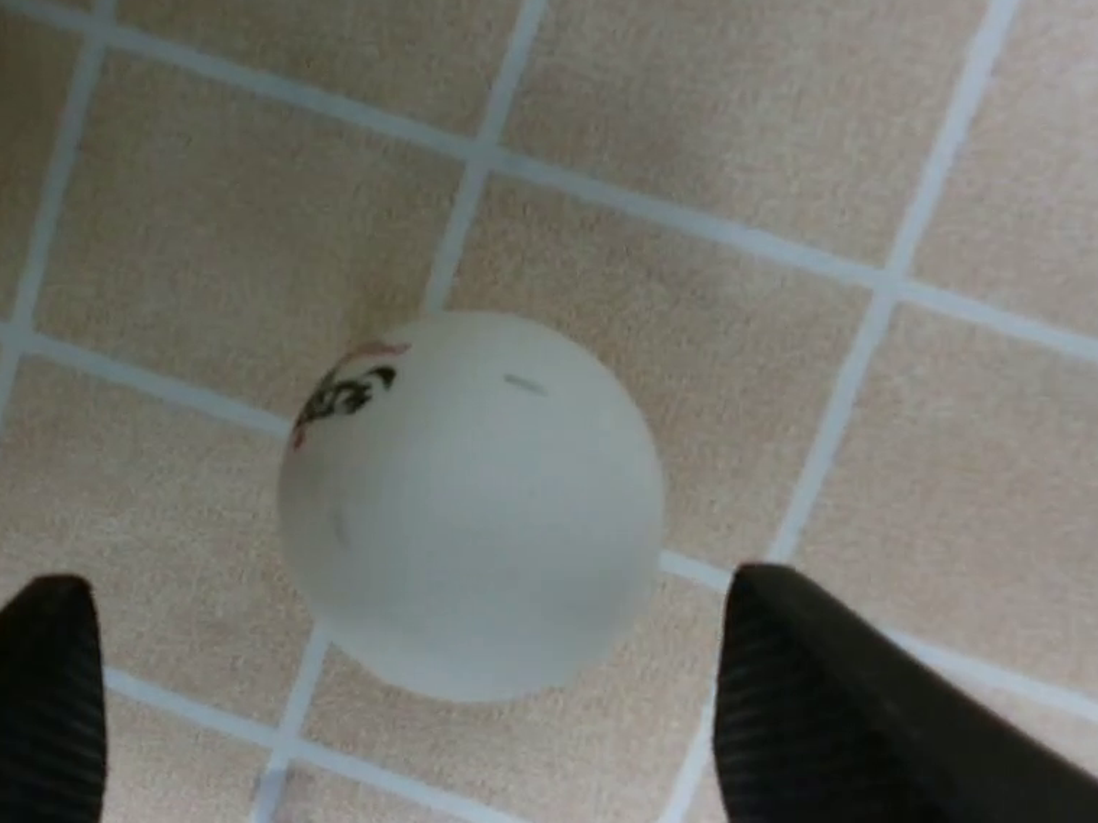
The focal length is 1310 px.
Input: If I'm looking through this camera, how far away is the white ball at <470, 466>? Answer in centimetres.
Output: 11.9 cm
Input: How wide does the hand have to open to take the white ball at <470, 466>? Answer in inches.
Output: 1.5 in
